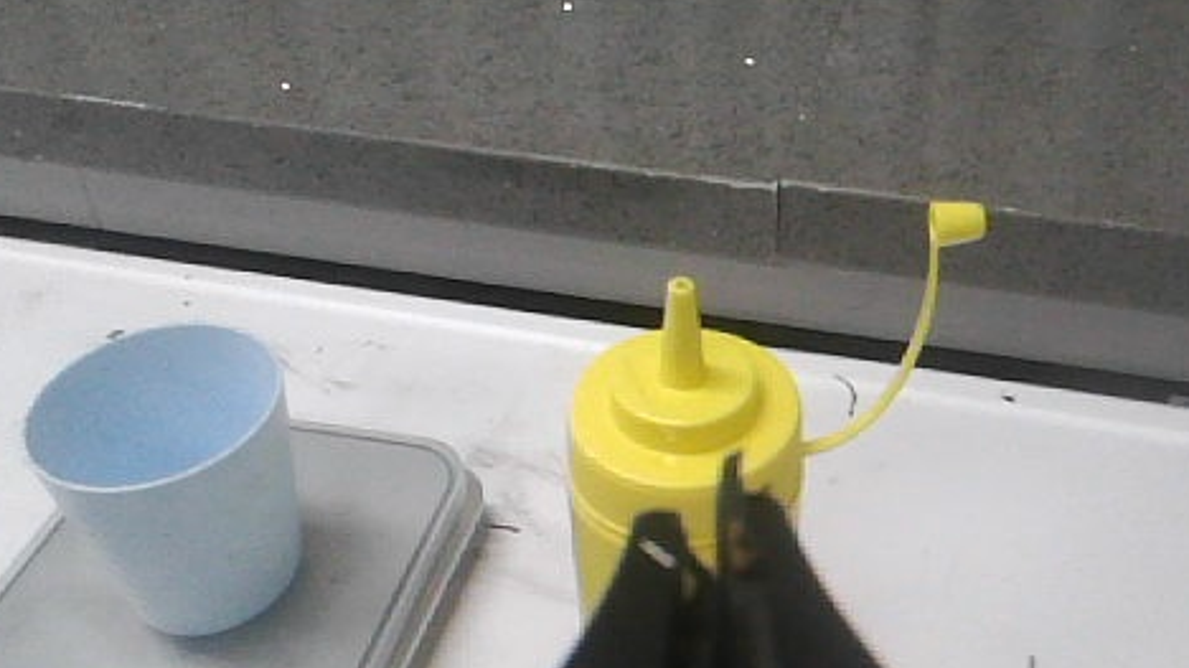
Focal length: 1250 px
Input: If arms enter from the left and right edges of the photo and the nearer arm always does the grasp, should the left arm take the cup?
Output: yes
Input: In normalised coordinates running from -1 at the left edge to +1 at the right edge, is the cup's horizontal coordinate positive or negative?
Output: negative
